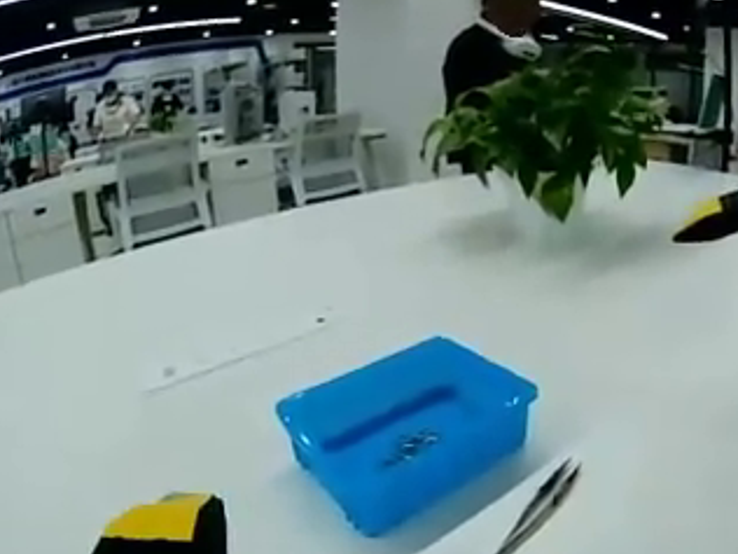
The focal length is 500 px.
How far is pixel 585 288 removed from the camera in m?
0.620

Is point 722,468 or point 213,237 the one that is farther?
point 213,237

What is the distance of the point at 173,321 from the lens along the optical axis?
63.6cm

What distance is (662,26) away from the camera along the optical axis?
4229 millimetres

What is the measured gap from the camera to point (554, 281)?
0.649 m

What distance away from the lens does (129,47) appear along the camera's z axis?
5.253 meters

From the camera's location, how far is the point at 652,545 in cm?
24.0

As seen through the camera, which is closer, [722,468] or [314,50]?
[722,468]

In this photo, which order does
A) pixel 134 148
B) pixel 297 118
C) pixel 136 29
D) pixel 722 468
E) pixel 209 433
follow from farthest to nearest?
1. pixel 136 29
2. pixel 297 118
3. pixel 134 148
4. pixel 209 433
5. pixel 722 468

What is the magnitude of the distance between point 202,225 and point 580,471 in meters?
2.428

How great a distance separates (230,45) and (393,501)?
21.393 feet

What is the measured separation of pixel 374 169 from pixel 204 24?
12.609ft

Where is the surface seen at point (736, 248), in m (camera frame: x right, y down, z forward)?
(0.659, -0.054, 0.713)

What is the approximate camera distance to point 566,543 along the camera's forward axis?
26.0 centimetres

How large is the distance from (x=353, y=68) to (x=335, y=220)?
9.652ft

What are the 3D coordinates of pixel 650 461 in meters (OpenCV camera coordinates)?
(0.207, 0.143, 0.311)

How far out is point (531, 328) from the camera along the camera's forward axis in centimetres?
53.4

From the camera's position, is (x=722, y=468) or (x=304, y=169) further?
(x=304, y=169)

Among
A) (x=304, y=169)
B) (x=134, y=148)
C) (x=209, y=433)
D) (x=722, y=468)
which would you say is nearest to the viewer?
(x=722, y=468)

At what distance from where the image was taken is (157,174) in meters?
2.288

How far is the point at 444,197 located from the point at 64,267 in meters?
2.019

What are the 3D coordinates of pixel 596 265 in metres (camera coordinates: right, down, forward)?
(0.344, -0.019, 0.694)

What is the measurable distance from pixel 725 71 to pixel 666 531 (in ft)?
6.764
